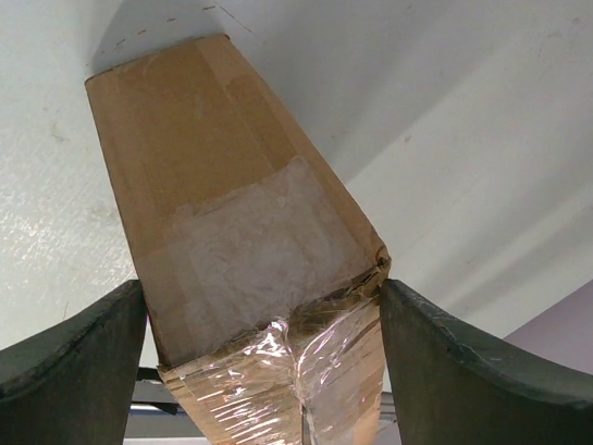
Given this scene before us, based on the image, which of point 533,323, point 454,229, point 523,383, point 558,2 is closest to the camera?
point 523,383

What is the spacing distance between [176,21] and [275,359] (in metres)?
0.171

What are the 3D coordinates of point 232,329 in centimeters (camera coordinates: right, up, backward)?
(-1.8, -2.9, -12.7)

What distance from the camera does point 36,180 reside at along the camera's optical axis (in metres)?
0.257

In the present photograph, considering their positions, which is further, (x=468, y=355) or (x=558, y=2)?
(x=558, y=2)

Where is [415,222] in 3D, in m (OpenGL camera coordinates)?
(0.108, 0.000, -0.434)

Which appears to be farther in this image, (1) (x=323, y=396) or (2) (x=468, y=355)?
(1) (x=323, y=396)

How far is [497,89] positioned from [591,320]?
0.601 meters

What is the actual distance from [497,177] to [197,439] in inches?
19.63

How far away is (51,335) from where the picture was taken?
0.094 metres

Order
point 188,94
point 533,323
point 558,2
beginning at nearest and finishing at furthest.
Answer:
point 188,94
point 558,2
point 533,323

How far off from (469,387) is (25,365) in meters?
0.078

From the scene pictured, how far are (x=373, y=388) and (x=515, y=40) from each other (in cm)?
25.4

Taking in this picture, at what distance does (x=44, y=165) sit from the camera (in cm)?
25.3

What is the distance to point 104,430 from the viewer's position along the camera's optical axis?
10.5 cm

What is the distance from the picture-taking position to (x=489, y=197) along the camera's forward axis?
1.472ft

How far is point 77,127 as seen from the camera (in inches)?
9.60

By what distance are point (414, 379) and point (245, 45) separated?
194mm

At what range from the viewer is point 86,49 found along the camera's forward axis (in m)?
0.217

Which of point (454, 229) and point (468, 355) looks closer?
point (468, 355)

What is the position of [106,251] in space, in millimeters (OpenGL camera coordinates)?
(-133, -21, -317)

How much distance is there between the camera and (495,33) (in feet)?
1.002

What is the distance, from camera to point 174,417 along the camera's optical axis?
0.548m
